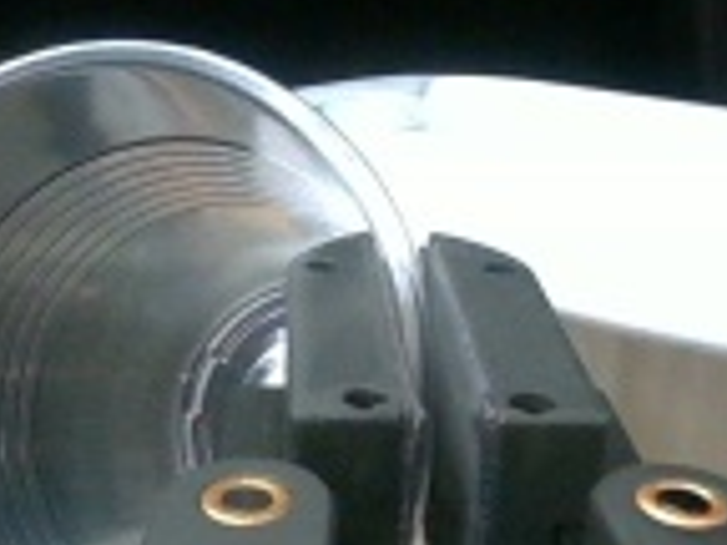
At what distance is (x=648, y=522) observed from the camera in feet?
0.242

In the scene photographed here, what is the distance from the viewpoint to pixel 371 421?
8.1cm

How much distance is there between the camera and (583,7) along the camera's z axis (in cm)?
132.7

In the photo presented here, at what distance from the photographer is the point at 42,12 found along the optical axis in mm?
1043

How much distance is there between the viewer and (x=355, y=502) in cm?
8.2

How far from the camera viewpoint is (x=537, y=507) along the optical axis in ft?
0.265

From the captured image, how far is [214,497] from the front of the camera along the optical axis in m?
0.074

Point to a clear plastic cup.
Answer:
[37, 360]
